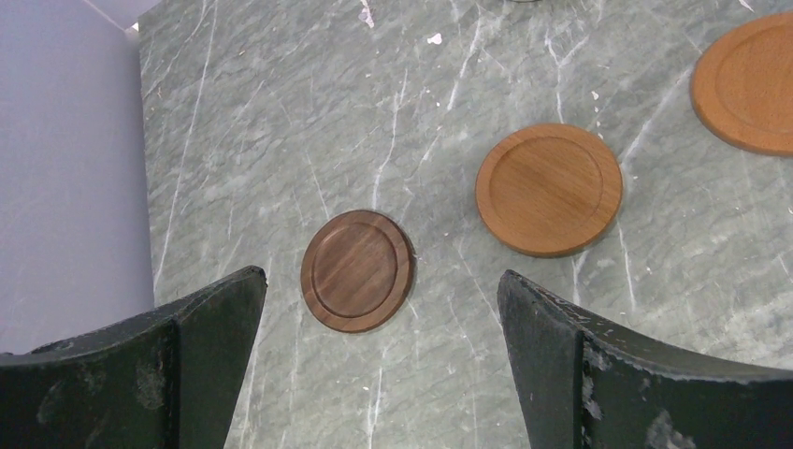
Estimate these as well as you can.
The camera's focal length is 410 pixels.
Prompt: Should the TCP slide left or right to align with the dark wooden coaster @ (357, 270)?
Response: left

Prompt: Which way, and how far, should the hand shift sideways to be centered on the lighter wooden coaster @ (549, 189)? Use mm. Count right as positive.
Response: 104

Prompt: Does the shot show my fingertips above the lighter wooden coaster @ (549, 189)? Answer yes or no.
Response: no

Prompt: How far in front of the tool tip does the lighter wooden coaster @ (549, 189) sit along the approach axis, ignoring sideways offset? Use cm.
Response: 10.3

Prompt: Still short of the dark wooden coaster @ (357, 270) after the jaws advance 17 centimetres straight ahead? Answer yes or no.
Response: no

